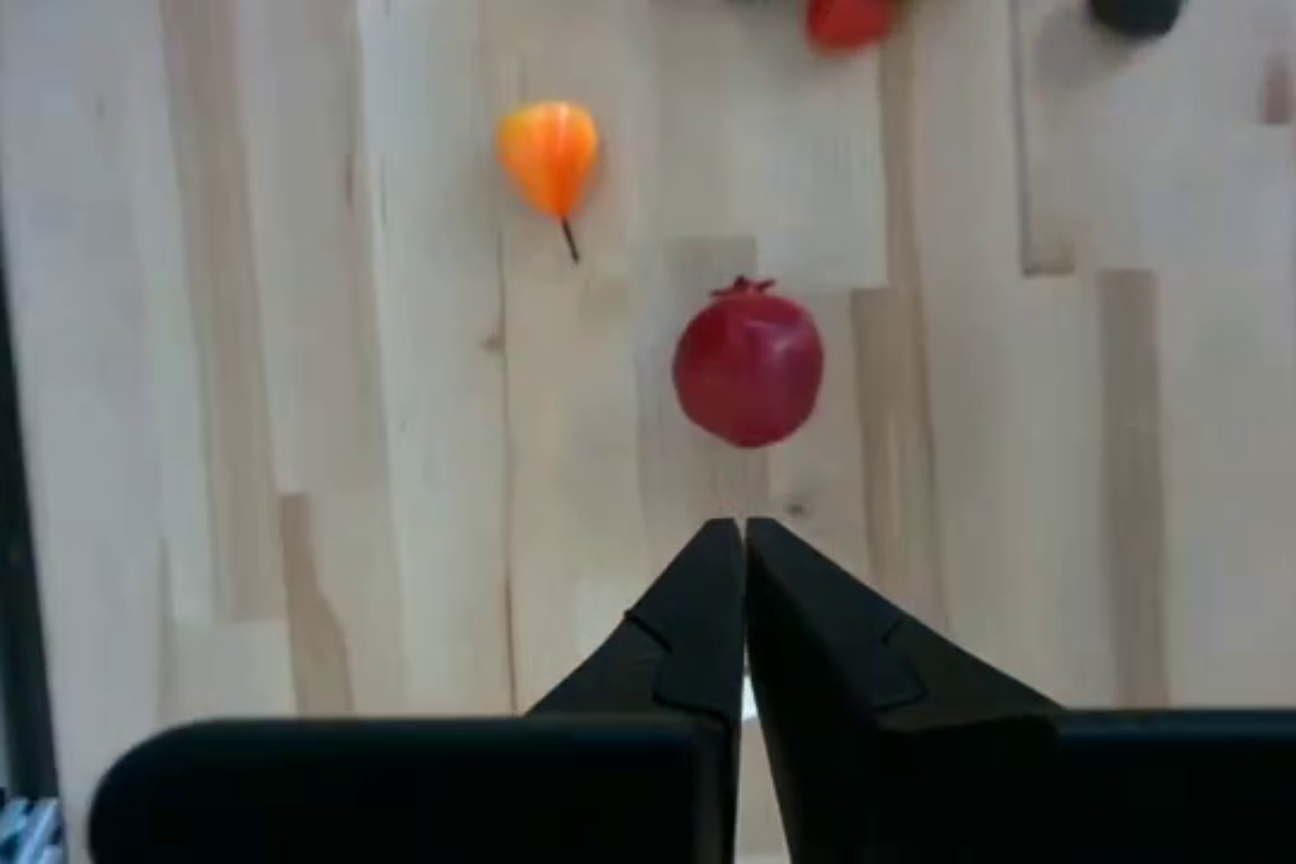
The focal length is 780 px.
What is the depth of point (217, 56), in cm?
27.4
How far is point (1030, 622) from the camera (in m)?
0.263
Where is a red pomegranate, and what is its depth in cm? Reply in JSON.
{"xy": [747, 370], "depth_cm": 22.7}
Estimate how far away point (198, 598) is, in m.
0.286
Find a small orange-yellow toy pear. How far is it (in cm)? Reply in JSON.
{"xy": [550, 142], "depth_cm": 24.2}
